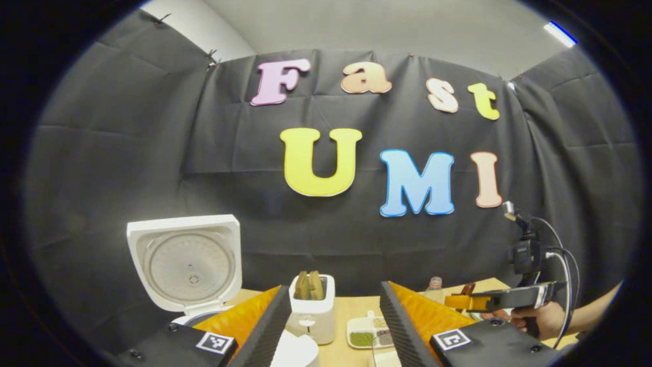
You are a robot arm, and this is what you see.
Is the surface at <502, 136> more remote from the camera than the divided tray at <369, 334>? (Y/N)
Y
